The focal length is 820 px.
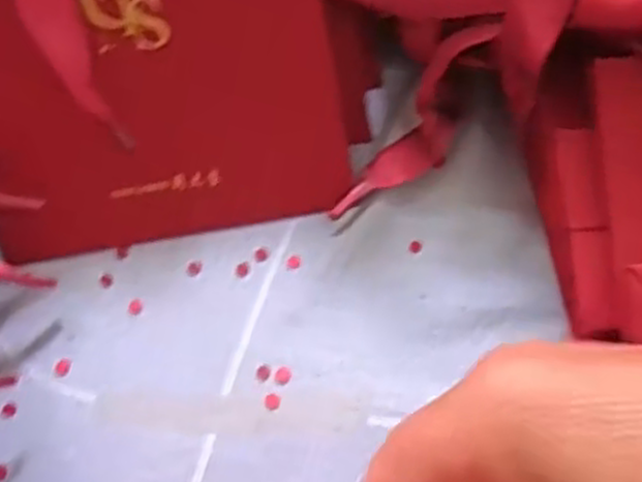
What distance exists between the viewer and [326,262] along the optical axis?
31.4cm

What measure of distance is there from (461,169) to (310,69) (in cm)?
7.0

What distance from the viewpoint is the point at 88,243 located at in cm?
33.1

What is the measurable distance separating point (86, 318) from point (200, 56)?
0.352 feet

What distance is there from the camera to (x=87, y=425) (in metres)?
0.30

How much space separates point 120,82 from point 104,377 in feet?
0.35

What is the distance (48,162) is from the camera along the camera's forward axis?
1.034ft

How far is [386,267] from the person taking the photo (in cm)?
31.0

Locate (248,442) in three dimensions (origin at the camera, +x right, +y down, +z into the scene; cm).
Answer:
(-2.4, 6.9, 29.0)

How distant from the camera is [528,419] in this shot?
0.17 m

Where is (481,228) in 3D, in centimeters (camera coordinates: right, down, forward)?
(6.2, -0.5, 31.0)

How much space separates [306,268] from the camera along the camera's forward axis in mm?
315

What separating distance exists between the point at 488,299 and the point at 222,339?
0.323 ft

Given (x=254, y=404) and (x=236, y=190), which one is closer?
(x=254, y=404)

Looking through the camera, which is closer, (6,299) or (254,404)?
(254,404)

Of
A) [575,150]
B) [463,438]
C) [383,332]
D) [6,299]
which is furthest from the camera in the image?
[6,299]

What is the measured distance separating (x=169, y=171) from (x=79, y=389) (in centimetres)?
8.6

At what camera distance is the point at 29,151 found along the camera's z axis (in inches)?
12.38

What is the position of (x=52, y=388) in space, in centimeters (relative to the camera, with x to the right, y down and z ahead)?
(-9.6, 5.3, 31.3)

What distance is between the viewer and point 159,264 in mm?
327

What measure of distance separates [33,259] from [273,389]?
110mm

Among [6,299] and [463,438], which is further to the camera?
[6,299]

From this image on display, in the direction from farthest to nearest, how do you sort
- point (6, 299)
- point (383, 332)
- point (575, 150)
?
point (6, 299), point (383, 332), point (575, 150)
